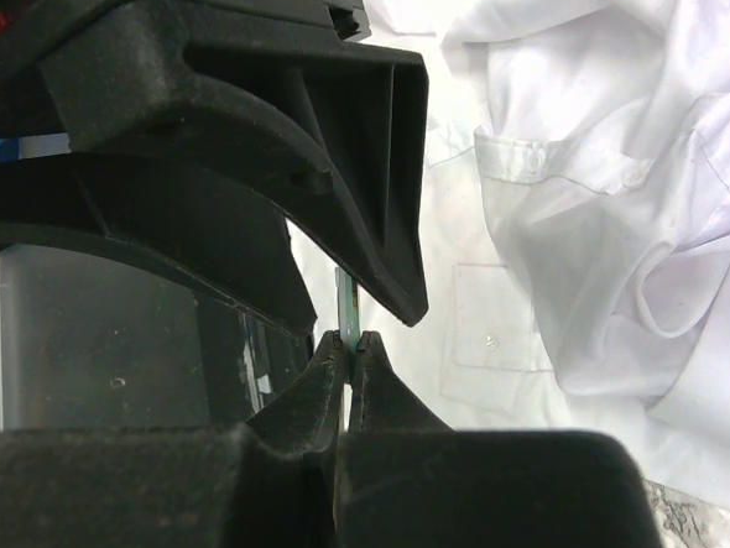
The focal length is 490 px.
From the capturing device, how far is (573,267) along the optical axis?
0.226 meters

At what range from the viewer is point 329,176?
0.319 ft

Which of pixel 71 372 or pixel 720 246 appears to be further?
pixel 71 372

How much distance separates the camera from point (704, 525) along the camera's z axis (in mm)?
270

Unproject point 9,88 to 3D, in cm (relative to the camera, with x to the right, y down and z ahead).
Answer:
(-5.1, -2.6, 7.0)

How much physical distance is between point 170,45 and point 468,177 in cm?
32.2

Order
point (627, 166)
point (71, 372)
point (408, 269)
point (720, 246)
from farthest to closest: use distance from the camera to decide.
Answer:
1. point (71, 372)
2. point (627, 166)
3. point (720, 246)
4. point (408, 269)

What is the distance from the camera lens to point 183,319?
498 millimetres

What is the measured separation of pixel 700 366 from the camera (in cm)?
23.3

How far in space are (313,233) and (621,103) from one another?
270 millimetres

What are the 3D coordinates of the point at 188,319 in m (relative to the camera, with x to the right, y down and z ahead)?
(-0.179, 0.046, 0.495)

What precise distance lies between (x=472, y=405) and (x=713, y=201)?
0.666 ft

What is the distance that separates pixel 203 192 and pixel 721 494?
31.2 centimetres

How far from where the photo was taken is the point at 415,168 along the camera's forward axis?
14.7 centimetres

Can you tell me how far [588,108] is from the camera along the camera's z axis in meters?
0.311

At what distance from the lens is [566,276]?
9.15 inches

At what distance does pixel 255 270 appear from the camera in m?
0.161

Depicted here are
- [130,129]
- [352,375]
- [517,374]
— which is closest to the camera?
[130,129]

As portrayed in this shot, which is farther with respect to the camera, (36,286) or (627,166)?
(36,286)

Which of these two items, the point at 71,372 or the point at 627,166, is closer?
the point at 627,166

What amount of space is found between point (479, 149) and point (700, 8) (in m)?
0.140

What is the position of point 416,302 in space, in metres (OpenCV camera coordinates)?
(0.016, 0.009, 0.148)

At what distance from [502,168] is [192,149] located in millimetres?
278
